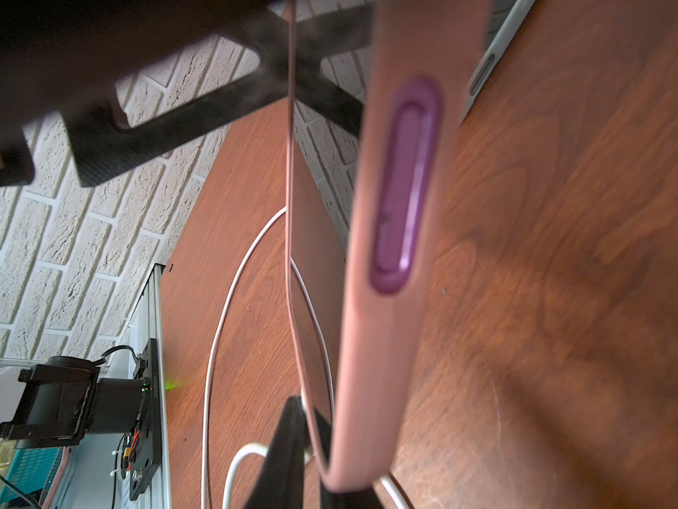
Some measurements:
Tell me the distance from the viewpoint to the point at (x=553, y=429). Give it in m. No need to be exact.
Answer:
around 0.11 metres
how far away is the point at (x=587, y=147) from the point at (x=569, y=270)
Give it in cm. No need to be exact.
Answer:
around 5 centimetres
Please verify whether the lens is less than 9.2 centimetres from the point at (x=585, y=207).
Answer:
no
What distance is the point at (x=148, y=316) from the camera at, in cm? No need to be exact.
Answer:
around 54 centimetres
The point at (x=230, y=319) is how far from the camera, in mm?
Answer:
around 297 millimetres
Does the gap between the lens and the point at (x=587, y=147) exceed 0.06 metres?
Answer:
yes
